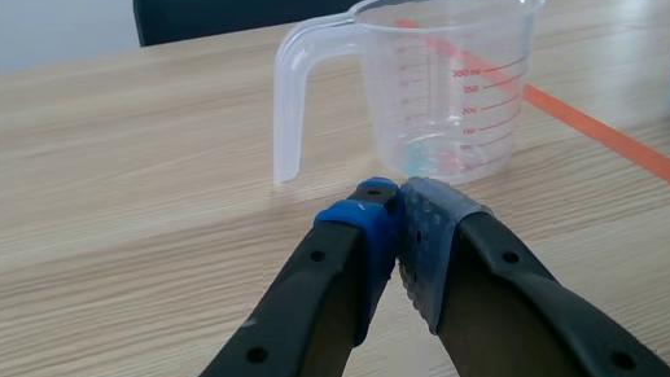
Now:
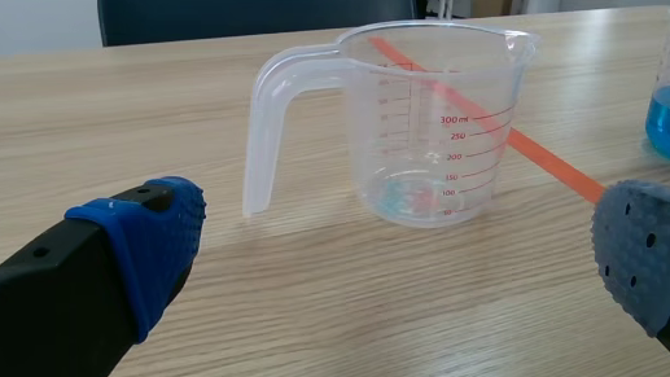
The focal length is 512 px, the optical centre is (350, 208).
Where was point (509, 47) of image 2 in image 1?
[521, 1]
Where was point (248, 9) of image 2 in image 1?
[276, 1]
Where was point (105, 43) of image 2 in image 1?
[143, 43]
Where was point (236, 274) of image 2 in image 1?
[270, 235]
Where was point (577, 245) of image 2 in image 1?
[601, 192]
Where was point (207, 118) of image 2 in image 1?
[240, 102]
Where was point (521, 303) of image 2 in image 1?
[543, 247]
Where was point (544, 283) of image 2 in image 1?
[567, 228]
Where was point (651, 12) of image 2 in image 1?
out of view
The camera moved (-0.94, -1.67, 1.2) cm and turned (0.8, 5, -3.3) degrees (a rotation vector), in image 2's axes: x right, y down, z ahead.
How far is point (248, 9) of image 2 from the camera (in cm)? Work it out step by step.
Same point in image 1: (276, 1)
Lens distortion: small
With the camera's turn undone = (276, 1) rotated by (-0.8, -5, 3.3) degrees = (242, 1)
Shift in y = 1 − 9 = -8 px, too small to triangulate
Depth ≈ 69.3 cm
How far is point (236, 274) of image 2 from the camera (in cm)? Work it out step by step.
Same point in image 1: (270, 235)
Lens distortion: small
With the camera's turn undone = (270, 235) rotated by (-0.8, -5, 3.3) degrees = (222, 237)
Shift in y = 237 − 274 = -37 px
Pixels from centre = 237 − 208 = 29 px
Depth = (focal length × move down − pixels from centre × move ahead) ÷ shift = (512 × (-1.67) − 29 × 1.2) ÷ (-37) = (-855.04 − 34.8) ÷ (-37) = -889.84 ÷ (-37) = 24.0 cm
